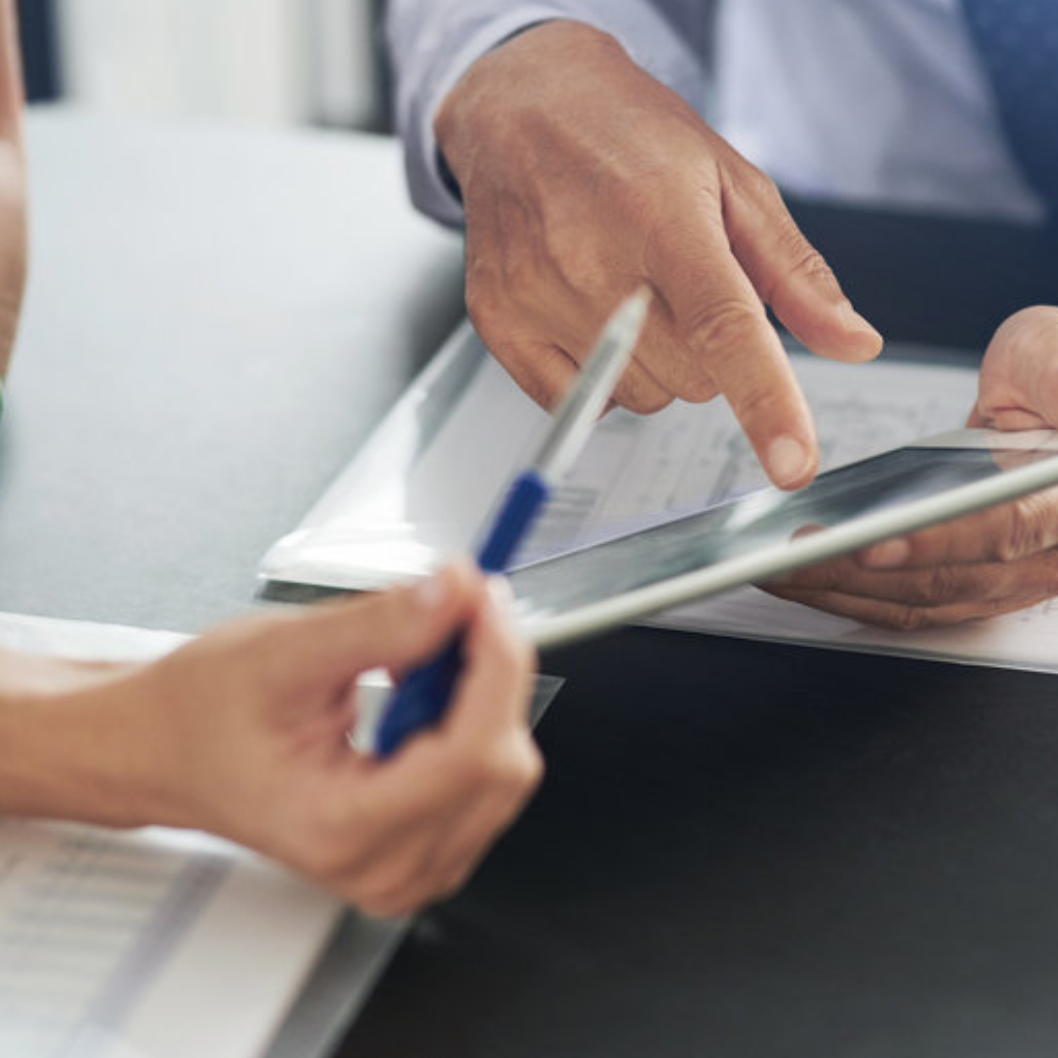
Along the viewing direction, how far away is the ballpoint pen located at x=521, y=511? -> 67.2 cm
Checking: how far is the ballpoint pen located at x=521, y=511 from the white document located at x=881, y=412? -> 29.2 cm
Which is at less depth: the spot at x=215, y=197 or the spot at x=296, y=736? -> The spot at x=296, y=736
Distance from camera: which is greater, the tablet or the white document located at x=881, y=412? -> The white document
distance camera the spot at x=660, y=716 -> 78.8 cm
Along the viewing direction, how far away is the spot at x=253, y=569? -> 85.6 cm
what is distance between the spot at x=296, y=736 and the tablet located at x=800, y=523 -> 14.5 cm
